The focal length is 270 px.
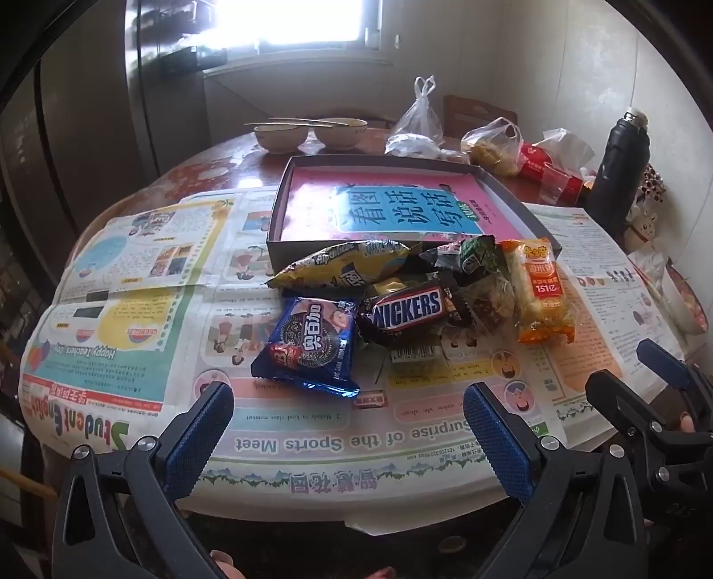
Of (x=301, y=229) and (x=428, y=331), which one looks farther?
(x=301, y=229)

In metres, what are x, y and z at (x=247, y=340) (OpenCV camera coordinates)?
(-0.075, 0.026, 0.189)

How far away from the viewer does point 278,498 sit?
12.2 cm

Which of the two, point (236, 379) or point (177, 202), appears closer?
point (236, 379)

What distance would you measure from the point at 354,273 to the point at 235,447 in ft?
0.468

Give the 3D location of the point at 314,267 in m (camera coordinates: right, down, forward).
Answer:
(-0.026, -0.027, 0.192)

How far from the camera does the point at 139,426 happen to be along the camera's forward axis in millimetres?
133

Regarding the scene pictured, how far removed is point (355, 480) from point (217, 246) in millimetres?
254

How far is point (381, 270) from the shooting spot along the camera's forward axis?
0.195 metres

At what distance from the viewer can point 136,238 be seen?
27.6 centimetres

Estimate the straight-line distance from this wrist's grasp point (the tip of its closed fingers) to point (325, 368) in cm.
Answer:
2.8

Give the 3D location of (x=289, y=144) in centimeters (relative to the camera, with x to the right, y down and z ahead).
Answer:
(-12.1, -31.4, 46.5)

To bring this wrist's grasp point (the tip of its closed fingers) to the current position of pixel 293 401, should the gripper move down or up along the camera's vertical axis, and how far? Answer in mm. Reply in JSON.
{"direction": "down", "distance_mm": 25}

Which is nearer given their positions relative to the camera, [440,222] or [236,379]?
[236,379]

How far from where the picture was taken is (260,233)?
11.11 inches

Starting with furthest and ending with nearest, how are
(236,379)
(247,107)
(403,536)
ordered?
(247,107) → (236,379) → (403,536)

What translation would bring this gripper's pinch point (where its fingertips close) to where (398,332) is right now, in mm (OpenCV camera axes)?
(27, -20, 21)

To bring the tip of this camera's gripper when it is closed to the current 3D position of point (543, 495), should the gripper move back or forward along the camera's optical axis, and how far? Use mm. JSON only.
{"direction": "back", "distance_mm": 88}

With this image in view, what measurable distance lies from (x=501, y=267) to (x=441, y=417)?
0.135 meters

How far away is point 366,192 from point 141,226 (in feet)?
1.063

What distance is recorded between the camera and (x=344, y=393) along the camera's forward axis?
149 mm

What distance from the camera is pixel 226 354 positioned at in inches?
7.06

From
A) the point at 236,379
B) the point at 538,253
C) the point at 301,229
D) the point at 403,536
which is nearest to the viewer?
the point at 403,536

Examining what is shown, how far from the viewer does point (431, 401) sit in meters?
0.165

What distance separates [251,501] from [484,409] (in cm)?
13.1

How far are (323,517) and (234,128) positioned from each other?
149.8cm

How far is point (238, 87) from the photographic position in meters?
0.929
